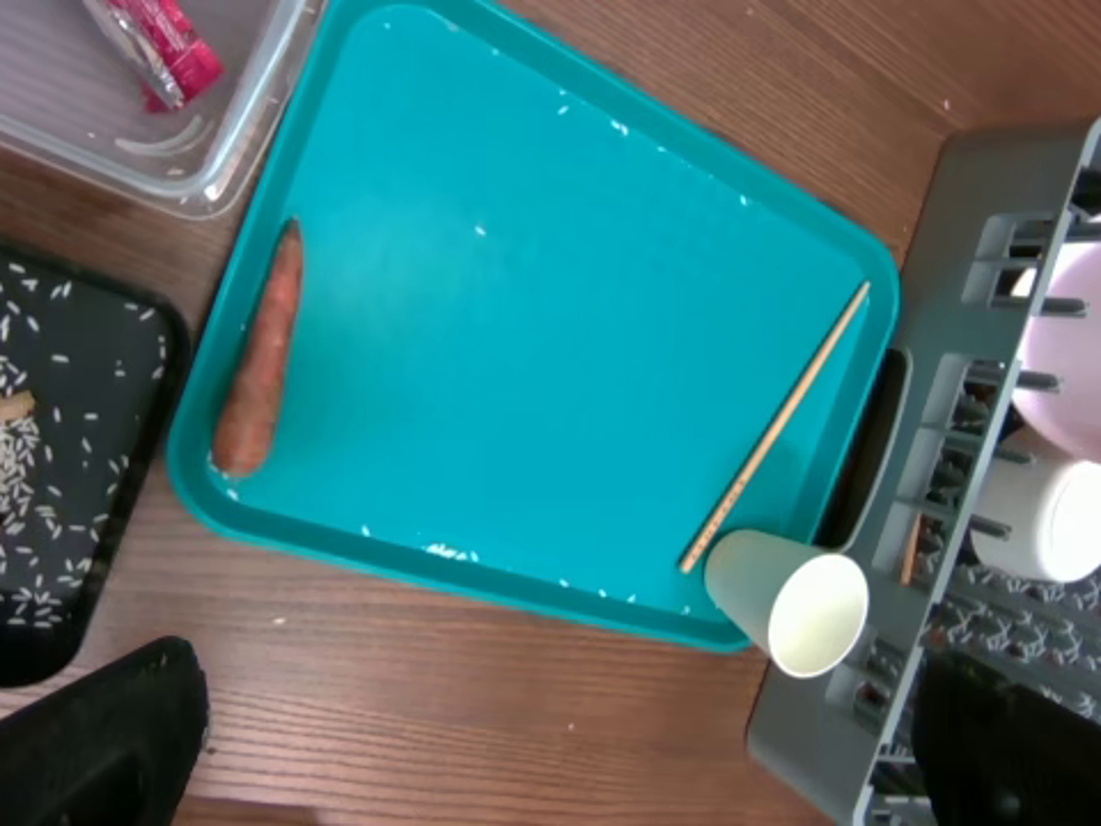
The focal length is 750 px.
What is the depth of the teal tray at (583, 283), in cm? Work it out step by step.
True size ~ 30.2 cm
Opposite edges: (450, 590), (636, 93)
Size in the image = sqrt((636 - 450)**2 + (590 - 93)**2) = 531 px
Depth = focal length * true size / size in the image = 750 * 30.2 / 531 = 42.7 cm
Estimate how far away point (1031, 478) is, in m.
0.51
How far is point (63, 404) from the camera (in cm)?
34.4
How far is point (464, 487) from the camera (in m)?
0.43
